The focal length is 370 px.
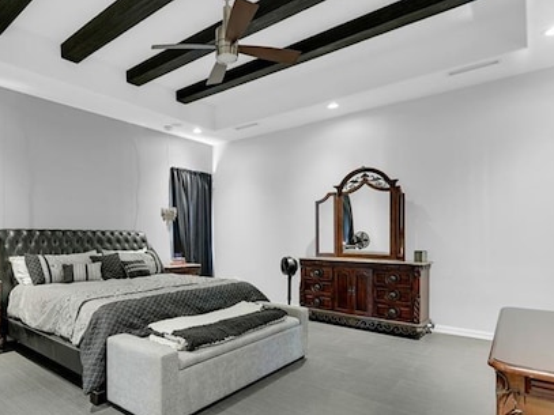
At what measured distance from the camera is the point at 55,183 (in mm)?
4479

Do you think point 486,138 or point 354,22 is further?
point 486,138

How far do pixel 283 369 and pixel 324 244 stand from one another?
2657 mm

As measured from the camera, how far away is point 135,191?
220 inches

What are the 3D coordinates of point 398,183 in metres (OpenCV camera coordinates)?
(1.53, -0.30, 5.31)

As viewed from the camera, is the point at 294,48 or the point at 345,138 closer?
the point at 294,48

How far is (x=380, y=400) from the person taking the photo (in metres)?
2.83

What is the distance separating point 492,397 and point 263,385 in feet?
5.51

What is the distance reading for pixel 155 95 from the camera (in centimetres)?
511

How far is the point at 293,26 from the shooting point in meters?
3.99

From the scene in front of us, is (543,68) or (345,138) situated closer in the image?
(543,68)

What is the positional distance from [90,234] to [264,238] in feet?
9.43

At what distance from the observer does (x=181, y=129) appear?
611cm

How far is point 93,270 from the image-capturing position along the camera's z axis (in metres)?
4.00

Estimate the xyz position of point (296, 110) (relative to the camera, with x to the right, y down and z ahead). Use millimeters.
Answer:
(208, -1323, 5401)

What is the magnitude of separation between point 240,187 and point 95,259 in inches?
125

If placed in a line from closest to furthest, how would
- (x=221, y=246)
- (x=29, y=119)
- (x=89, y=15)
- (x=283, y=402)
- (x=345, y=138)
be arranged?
(x=283, y=402) < (x=89, y=15) < (x=29, y=119) < (x=345, y=138) < (x=221, y=246)

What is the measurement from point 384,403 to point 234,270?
14.1 feet

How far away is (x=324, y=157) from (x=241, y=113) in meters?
1.44

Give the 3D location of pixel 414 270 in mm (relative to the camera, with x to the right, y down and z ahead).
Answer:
(1551, 754, 4663)

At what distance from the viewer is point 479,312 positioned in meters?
4.76

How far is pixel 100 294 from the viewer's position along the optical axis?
300 cm

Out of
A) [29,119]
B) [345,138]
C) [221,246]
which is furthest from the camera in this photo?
[221,246]
